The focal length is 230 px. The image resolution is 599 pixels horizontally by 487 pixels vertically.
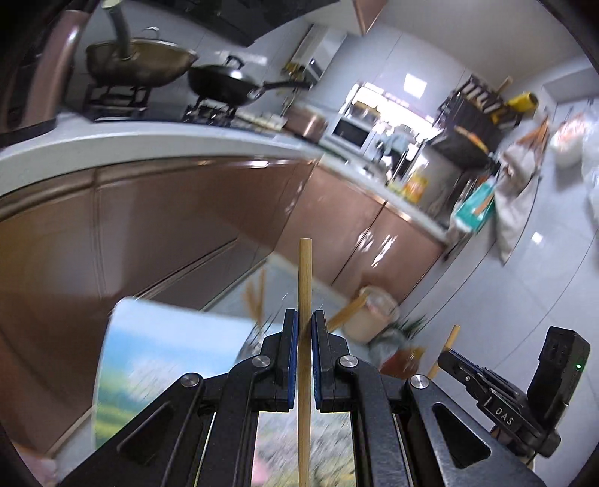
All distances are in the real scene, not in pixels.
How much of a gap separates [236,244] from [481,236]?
116.7 cm

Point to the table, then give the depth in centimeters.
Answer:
[157,337], 37.5 centimeters

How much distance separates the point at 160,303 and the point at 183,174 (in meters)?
0.386

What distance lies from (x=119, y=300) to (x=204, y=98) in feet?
2.284

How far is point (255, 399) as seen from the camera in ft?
0.209

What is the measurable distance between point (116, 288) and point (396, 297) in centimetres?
143.2

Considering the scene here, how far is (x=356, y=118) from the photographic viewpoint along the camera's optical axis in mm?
1546

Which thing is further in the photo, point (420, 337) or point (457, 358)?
point (420, 337)

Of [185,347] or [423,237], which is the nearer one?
[185,347]

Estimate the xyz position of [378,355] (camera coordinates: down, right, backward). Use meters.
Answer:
(0.576, 0.428, -1.188)

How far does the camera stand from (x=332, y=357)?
85mm

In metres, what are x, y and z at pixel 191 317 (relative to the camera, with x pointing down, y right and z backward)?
(0.138, -0.250, -0.460)

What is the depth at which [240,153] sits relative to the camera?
53.0 cm

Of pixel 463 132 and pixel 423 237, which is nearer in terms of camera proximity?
pixel 463 132

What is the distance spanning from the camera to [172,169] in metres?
0.362

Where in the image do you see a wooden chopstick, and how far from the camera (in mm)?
[304, 284], 126 mm

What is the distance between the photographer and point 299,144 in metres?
1.061

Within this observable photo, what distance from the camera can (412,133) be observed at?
5.018ft

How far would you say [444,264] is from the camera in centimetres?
109.7
